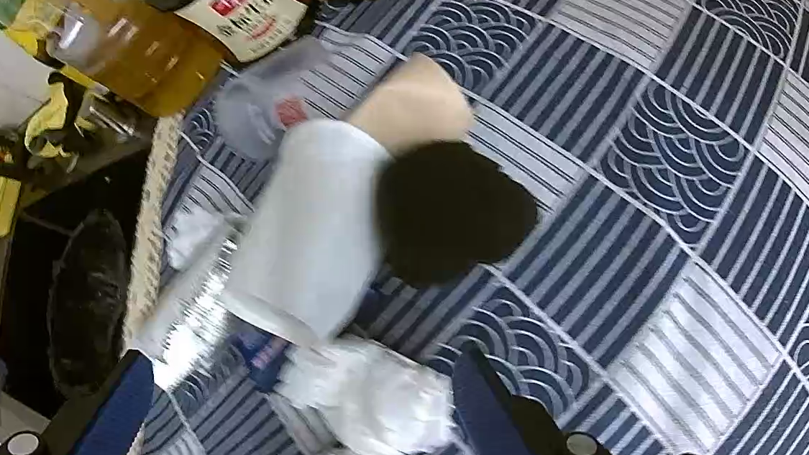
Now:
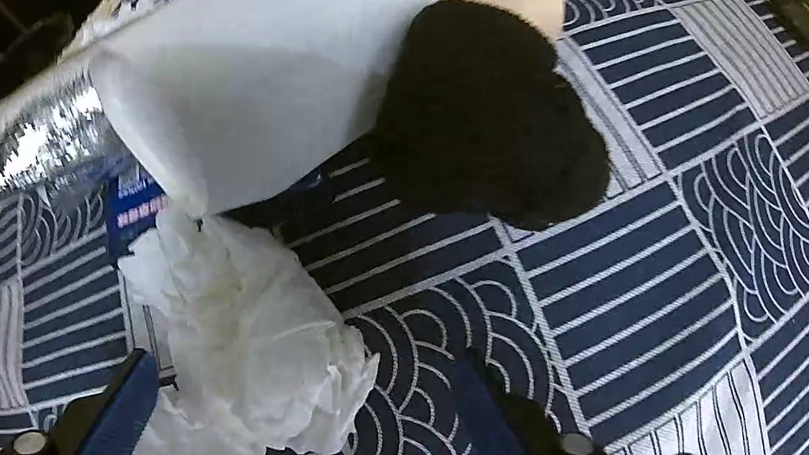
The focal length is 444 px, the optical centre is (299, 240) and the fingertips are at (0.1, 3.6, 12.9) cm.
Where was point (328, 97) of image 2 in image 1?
[354, 248]
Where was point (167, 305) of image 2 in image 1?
[318, 402]
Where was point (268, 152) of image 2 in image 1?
[334, 294]
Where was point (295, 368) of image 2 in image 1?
[404, 403]
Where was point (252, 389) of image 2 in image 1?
[385, 425]
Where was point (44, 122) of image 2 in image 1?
[185, 327]
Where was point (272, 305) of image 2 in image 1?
[377, 375]
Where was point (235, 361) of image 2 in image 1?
[370, 414]
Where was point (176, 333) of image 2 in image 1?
[328, 414]
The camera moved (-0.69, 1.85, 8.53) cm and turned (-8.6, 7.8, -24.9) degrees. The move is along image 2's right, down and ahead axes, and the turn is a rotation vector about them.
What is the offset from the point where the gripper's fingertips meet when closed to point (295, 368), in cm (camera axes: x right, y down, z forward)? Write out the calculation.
Same point in image 1: (404, 403)
Lens distortion: too large to triangulate
Depth by eye ≈ 11.4 cm
Right of the camera = (x − centre x) × depth / focal length = (295 − 299) × 11.4 / 444 = -0.1 cm
Down from the camera = (y − centre y) × depth / focal length = (368 − 240) × 11.4 / 444 = 3.3 cm
From the fingertips = (right, down, depth) − fingertips = (-0.1, 3.3, 11.4) − (0.1, 3.6, 12.9) = (-0.2, -0.3, -1.5) cm
Would closing now pinch that exact spot? yes
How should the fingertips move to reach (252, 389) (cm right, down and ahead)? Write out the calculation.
Same point in image 1: (385, 425)
Lens distortion: too large to triangulate
Depth by eye ≈ 11.2 cm
Right of the camera ≈ -1.3 cm
Down from the camera ≈ 3.9 cm
From the fingertips = (right, down, depth) − fingertips = (-1.3, 3.9, 11.2) − (0.1, 3.6, 12.9) = (-1.4, 0.3, -1.7) cm
Would closing now pinch that exact spot? yes
